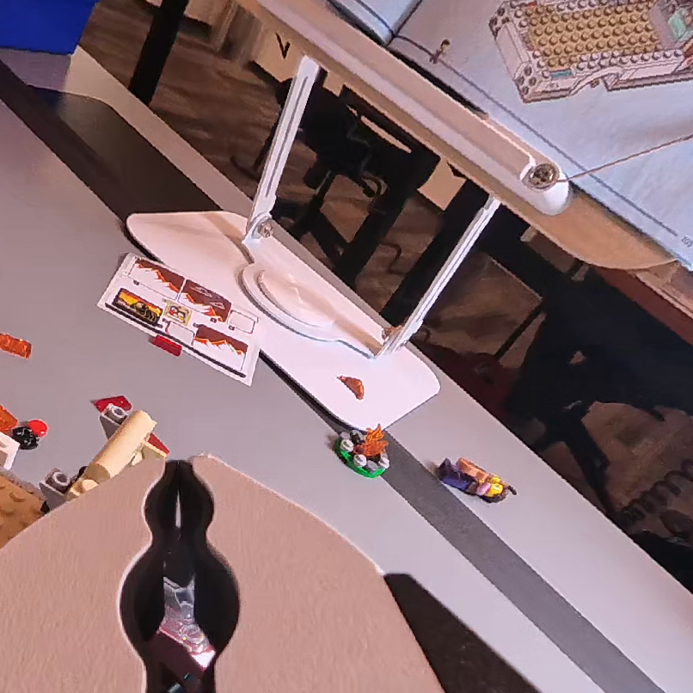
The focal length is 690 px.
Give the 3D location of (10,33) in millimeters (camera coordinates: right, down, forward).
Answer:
(-297, -264, 624)

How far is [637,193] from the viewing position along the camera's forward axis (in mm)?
389

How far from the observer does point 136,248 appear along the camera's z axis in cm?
46.5

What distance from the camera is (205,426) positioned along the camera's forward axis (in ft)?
1.138

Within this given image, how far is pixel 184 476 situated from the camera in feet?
0.371

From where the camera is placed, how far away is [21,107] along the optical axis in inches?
21.52

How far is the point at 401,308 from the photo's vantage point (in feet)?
7.094

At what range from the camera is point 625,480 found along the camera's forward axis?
116.92 inches

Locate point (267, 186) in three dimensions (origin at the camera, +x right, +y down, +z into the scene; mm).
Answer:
(-65, -107, 534)

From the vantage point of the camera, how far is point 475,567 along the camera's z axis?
388mm

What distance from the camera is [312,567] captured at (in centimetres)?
9.5
